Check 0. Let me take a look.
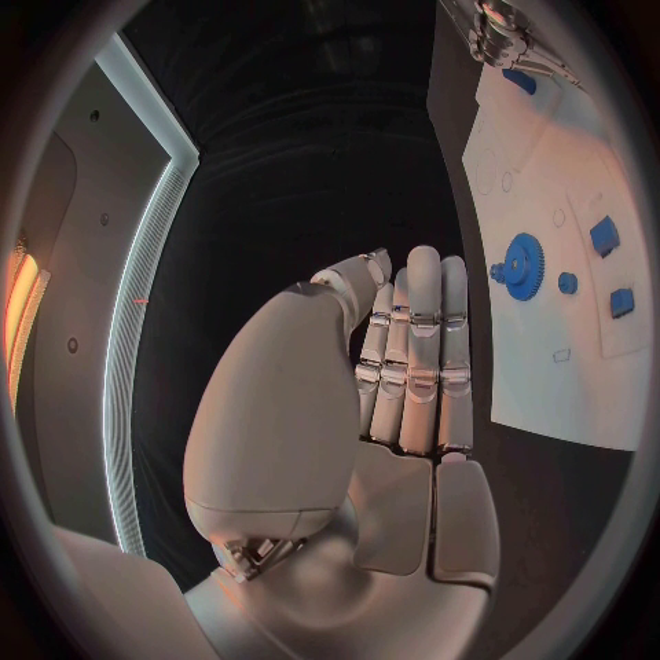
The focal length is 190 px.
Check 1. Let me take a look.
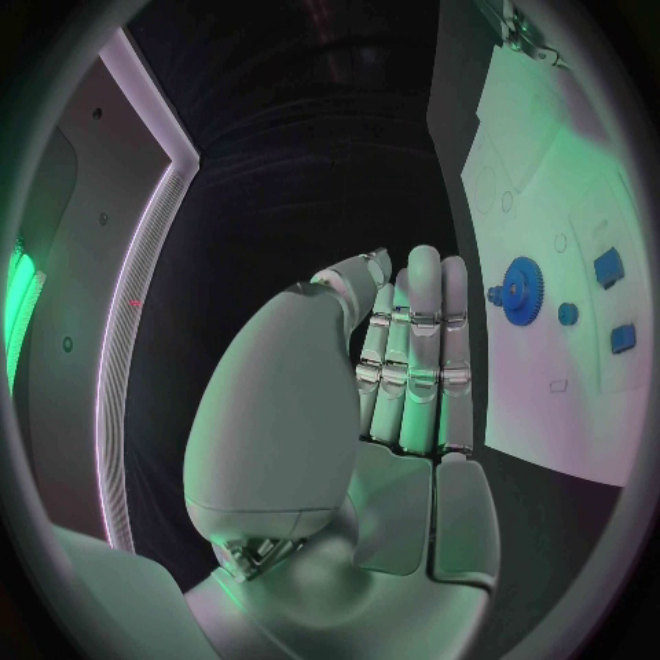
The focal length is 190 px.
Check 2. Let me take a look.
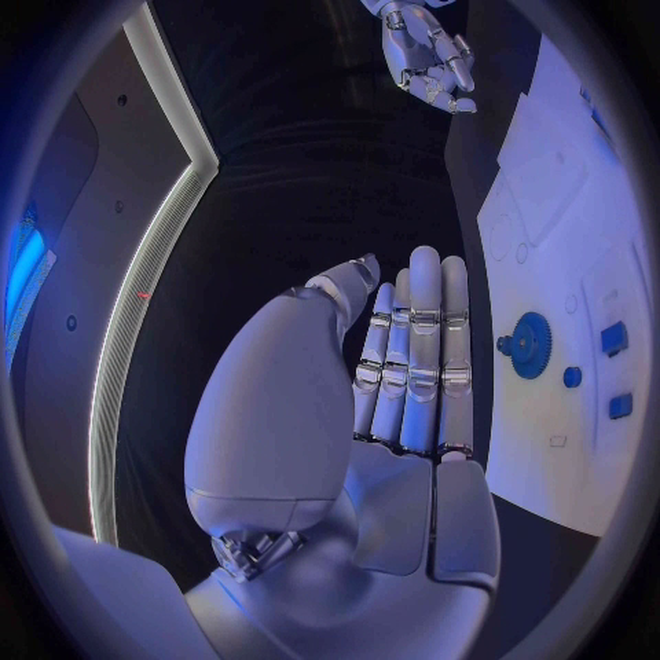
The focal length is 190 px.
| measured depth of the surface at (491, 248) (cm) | 23.0 |
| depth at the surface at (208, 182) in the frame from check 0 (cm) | 99.8 |
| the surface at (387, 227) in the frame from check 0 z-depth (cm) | 65.3 |
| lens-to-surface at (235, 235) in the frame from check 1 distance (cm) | 84.4 |
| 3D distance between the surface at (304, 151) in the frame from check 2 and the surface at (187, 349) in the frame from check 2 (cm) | 116.1 |
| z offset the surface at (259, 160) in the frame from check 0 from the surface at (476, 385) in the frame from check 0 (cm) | 61.7 |
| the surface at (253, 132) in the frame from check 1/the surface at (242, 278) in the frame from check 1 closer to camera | surface at (242, 278) in the frame from check 1 |
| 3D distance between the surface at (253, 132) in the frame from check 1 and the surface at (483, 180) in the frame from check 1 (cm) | 144.9 |
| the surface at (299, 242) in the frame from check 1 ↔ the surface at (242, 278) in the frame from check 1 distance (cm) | 29.3 |
